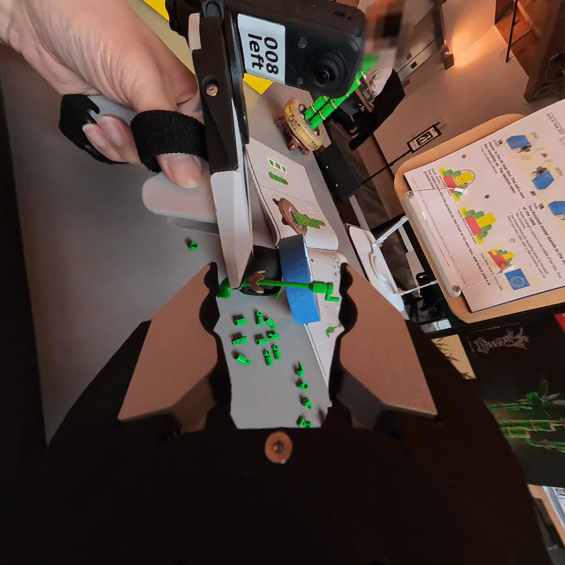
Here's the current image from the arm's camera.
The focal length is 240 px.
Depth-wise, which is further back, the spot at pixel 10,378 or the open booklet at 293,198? The open booklet at 293,198.
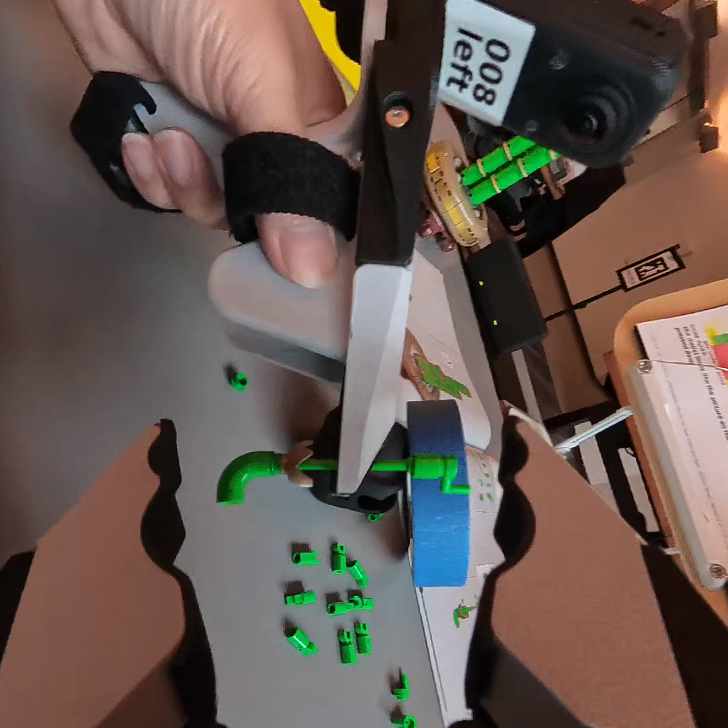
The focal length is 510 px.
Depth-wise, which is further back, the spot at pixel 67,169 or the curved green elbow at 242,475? The spot at pixel 67,169.
